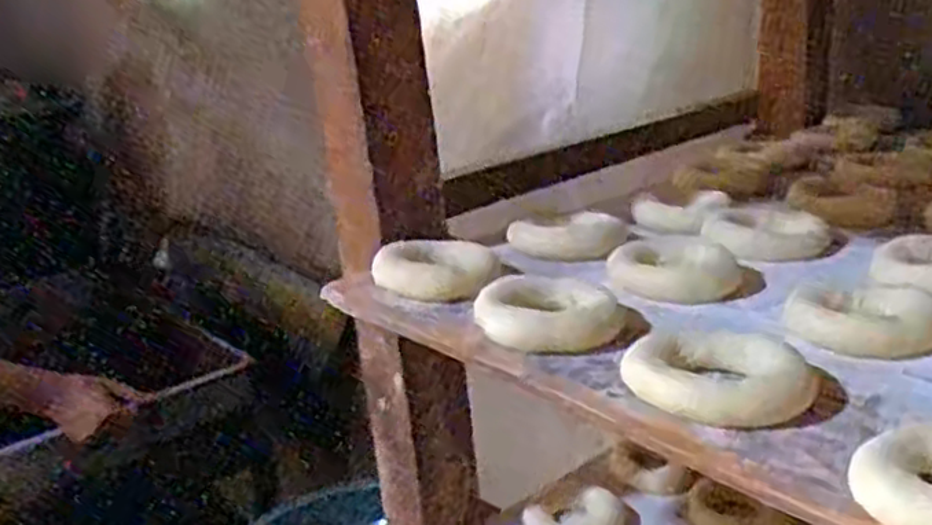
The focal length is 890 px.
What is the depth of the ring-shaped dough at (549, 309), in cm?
38.8
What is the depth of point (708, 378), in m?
0.318
